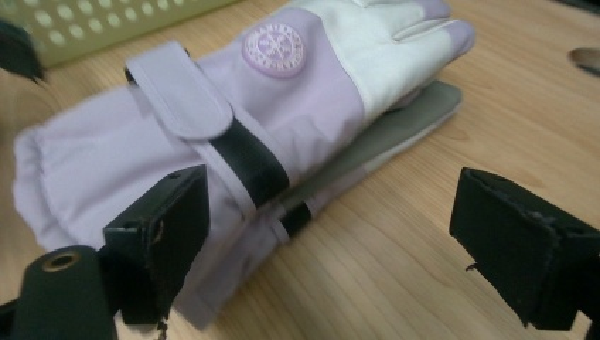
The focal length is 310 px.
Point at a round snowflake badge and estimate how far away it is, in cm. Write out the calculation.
Pixel: (273, 53)
Edges: (244, 50), (303, 50)
Size in pixels = 303 - 244 = 59 px
Physical size ≈ 2.8 cm
Depth = focal length × physical size / size in pixels = 310 × 2.8 / 59 = 14.7 cm
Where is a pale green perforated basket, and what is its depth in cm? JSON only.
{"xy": [74, 26], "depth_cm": 24.3}
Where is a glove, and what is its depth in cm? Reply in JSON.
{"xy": [398, 129], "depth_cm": 18.2}
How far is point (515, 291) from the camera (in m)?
0.07
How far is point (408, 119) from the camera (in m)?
0.19
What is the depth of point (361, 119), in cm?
13.7
